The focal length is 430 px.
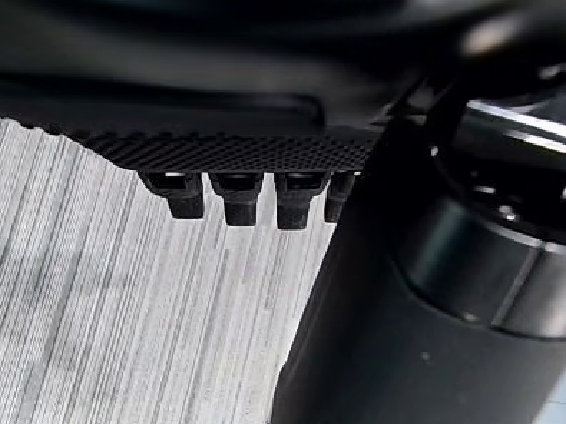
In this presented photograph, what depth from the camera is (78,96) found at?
0.06m

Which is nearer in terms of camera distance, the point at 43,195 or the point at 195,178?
the point at 195,178

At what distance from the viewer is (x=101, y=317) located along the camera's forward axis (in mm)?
686

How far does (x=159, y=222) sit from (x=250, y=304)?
26.9 centimetres

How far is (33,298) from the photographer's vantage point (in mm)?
623

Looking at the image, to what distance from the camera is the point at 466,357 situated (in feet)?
0.22

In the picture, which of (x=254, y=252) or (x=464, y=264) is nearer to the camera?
(x=464, y=264)

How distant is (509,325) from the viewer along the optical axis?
63 mm

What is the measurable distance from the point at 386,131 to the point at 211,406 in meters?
0.87

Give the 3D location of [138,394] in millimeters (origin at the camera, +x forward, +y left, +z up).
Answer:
(726, 252, -319)

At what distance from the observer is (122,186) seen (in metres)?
0.72

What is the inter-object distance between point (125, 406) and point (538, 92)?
31.36 inches

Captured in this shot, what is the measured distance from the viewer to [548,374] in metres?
0.07

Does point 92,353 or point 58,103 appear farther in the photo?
point 92,353

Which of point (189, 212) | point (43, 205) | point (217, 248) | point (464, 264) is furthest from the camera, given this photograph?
point (217, 248)

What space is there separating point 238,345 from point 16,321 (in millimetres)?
417

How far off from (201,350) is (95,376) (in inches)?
7.95

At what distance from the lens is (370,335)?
0.233ft

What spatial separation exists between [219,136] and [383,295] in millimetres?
40

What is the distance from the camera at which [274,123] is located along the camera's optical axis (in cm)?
6.8

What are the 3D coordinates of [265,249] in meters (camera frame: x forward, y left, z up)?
(0.930, 0.036, -0.083)

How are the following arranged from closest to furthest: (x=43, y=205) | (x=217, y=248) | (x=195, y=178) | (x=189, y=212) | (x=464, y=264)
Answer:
(x=464, y=264) < (x=195, y=178) < (x=189, y=212) < (x=43, y=205) < (x=217, y=248)

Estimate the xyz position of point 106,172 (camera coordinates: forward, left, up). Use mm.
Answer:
(700, 281, 61)
